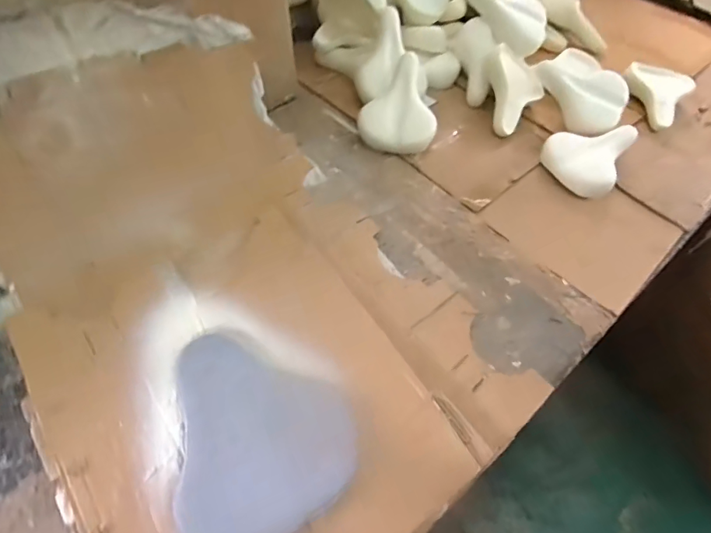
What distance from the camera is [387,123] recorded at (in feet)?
3.601

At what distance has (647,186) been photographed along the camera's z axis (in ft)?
3.713

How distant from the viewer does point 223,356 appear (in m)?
0.712

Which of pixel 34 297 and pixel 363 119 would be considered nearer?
pixel 34 297

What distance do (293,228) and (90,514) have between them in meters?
0.540

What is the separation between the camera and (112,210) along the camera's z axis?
807 millimetres

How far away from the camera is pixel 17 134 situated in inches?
28.08

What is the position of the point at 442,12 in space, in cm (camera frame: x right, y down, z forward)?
(27.1, -78.9, 139.0)

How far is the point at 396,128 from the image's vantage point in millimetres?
1096

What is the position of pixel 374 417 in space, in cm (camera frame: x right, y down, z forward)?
(3.0, 23.1, 68.7)

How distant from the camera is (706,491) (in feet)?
4.716

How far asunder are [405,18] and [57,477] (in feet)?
4.589

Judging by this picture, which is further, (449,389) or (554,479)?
(554,479)

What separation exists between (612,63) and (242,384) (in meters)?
1.614

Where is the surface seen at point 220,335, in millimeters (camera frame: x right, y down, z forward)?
(-220, 111, 738)

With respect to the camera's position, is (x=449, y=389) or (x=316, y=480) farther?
(x=449, y=389)

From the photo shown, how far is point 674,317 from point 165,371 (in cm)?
137.2

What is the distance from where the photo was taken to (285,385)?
0.702m

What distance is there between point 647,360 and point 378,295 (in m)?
1.117

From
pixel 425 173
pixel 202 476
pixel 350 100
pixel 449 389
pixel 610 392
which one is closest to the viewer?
pixel 202 476

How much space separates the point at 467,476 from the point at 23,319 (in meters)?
0.718

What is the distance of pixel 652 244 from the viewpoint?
1.041 metres

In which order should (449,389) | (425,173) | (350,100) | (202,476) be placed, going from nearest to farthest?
1. (202,476)
2. (449,389)
3. (425,173)
4. (350,100)
